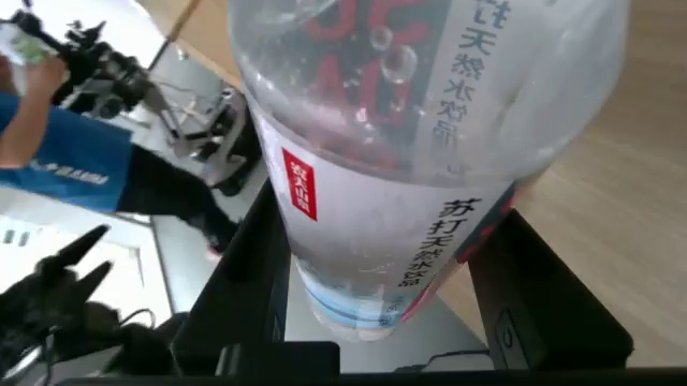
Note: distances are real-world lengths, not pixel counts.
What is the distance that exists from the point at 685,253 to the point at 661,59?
0.710 feet

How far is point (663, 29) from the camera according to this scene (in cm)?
39.1

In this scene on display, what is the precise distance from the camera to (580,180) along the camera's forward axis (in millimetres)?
386

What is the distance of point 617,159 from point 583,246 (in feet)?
0.334

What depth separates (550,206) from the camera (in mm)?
395

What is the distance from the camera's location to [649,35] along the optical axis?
39.8 centimetres

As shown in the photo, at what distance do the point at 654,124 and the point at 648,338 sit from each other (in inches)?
8.43

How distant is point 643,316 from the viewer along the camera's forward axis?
1.024 ft

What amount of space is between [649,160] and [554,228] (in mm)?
112

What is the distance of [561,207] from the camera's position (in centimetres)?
38.7

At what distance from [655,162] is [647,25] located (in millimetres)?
178

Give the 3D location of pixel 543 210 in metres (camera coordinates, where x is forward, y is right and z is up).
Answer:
(0.398, 0.230, -0.022)

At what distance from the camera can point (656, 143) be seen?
13.96 inches

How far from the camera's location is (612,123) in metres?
0.387

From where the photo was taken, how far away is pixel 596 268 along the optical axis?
34.6 cm

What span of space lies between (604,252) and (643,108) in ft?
0.540

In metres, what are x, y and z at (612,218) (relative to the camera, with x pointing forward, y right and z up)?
(0.354, 0.275, -0.027)

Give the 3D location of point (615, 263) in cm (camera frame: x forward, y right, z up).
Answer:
(33.9, 26.7, -7.0)
